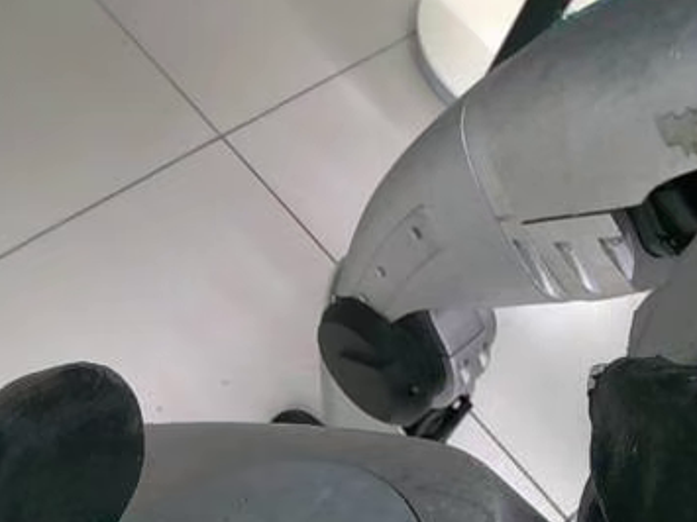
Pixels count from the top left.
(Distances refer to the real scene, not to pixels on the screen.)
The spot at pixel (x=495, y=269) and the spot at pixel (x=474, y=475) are 223 mm apart.
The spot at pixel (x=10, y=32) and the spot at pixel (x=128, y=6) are 131 mm apart.
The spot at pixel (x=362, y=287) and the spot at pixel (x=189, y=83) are 539 mm apart.
